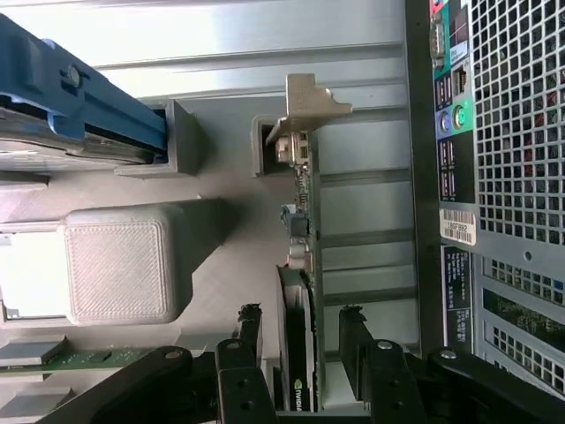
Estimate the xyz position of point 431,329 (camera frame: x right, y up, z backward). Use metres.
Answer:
(0.095, -0.072, -0.220)

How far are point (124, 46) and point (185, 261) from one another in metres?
0.189

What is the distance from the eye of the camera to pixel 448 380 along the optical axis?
3.68 inches

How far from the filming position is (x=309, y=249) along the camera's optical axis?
0.149m

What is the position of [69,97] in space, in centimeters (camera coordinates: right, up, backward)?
(-5.7, 3.2, -9.2)

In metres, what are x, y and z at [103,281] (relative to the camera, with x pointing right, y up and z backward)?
(-0.042, -0.015, -0.082)

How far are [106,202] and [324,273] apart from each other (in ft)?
0.485

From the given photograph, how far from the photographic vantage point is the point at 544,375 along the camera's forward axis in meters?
0.163

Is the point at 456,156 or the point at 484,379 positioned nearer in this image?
the point at 484,379

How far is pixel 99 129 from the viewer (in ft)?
0.384

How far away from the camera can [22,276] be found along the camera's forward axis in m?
0.206

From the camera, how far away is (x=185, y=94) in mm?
221

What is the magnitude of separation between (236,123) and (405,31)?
0.114 metres

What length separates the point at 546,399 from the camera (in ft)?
0.256

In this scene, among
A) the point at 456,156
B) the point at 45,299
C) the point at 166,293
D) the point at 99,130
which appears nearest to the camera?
the point at 166,293

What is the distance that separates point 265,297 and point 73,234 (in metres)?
0.158

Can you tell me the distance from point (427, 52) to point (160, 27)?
0.164 meters

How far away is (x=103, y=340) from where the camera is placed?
0.739 ft

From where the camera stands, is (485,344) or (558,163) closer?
(558,163)

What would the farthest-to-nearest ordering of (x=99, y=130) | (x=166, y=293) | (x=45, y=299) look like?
(x=45, y=299), (x=99, y=130), (x=166, y=293)

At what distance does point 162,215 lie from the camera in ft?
0.273

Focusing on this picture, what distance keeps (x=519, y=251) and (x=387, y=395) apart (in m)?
0.104

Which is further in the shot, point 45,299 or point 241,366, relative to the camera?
point 45,299
